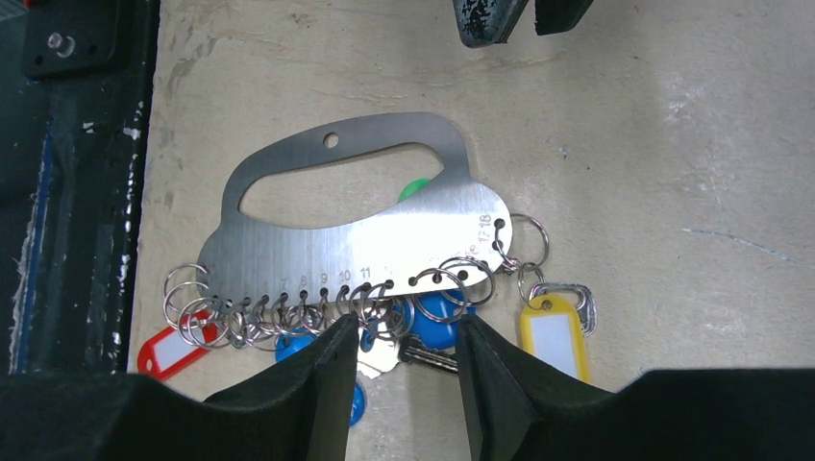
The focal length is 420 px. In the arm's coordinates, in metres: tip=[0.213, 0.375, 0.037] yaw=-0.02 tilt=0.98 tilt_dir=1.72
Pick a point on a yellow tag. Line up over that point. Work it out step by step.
Yellow tag: pixel (551, 331)
Where the gripper would land: (424, 308)
Gap right in the image ≈ 0.049 m
Gap up in the image ≈ -0.008 m
Image right, in the arm's axes = (cos(yaw), sin(yaw)) = (cos(-0.02), sin(-0.02)) = (1.000, -0.020)
Image up, in the arm's axes = (-sin(yaw), cos(yaw)) = (0.020, 1.000)
Move = gap right · image right + gap up · image up = 0.049 · (1.000, -0.020) + (-0.008) · (0.020, 1.000) = (0.049, -0.009) m
New position = tip + move = (0.213, 0.375) + (0.049, -0.009) = (0.262, 0.366) m
Distance to move = √(0.049² + (-0.009)²) = 0.050 m
Already lined up (within 0.02 m)? 0.050 ≥ 0.02, so no
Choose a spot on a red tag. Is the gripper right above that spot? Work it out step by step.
Red tag: pixel (163, 353)
Where the gripper would land: (424, 308)
Gap right in the image ≈ -0.134 m
Gap up in the image ≈ -0.024 m
Image right, in the arm's axes = (cos(yaw), sin(yaw)) = (cos(-0.02), sin(-0.02)) = (1.000, -0.020)
Image up, in the arm's axes = (-sin(yaw), cos(yaw)) = (0.020, 1.000)
Move = gap right · image right + gap up · image up = -0.134 · (1.000, -0.020) + (-0.024) · (0.020, 1.000) = (-0.134, -0.021) m
New position = tip + move = (0.213, 0.375) + (-0.134, -0.021) = (0.079, 0.354) m
Distance to move = √((-0.134)² + (-0.021)²) = 0.136 m
Lined up (within 0.02 m)? 0.136 ≥ 0.02, so no
